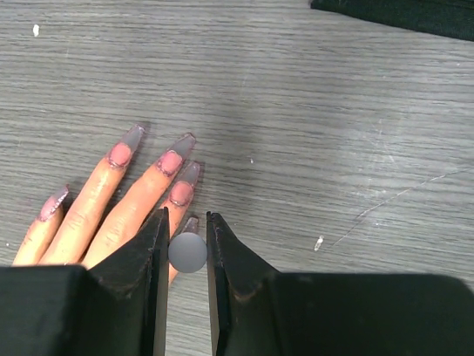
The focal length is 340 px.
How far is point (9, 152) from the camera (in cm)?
20.4
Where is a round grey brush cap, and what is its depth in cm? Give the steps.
Location: (188, 247)
Edge pixels: (187, 232), (187, 272)
Size in the image = 272 - 232 = 40 px
Real size: about 1.4 cm
Distance = focal length * real size / size in the image = 340 * 1.4 / 40 = 11.9 cm
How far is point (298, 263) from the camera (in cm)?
17.7
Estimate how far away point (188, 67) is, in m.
0.17
